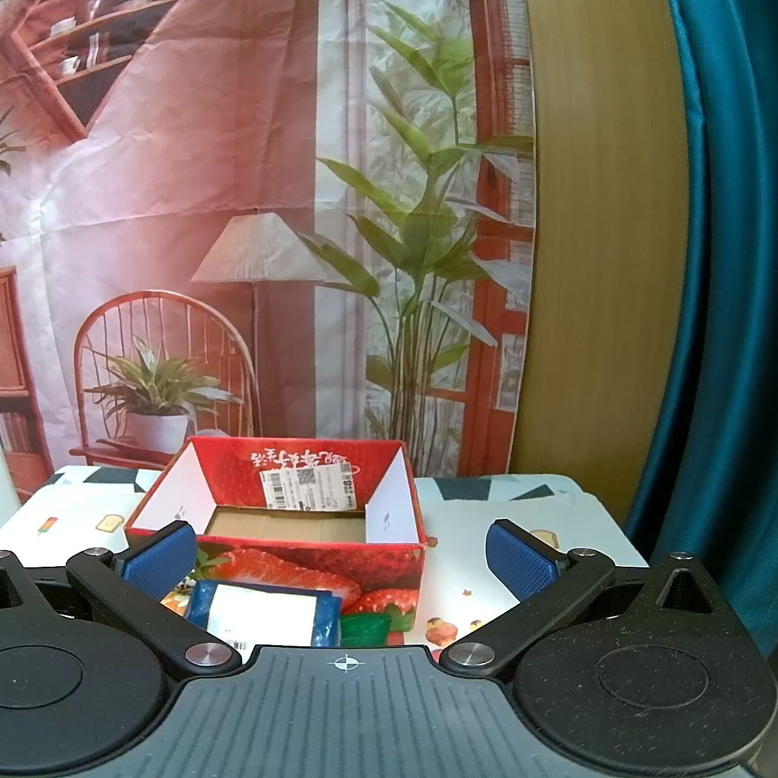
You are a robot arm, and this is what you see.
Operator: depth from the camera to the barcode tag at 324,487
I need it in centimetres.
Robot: ~64.2 cm
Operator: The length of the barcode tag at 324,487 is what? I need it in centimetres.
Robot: ~13.4 cm
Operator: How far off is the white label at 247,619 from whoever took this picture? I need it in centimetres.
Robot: ~34.1 cm
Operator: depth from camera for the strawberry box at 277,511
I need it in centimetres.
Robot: ~66.9 cm
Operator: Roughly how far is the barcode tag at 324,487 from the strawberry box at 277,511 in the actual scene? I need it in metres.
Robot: ~0.089 m
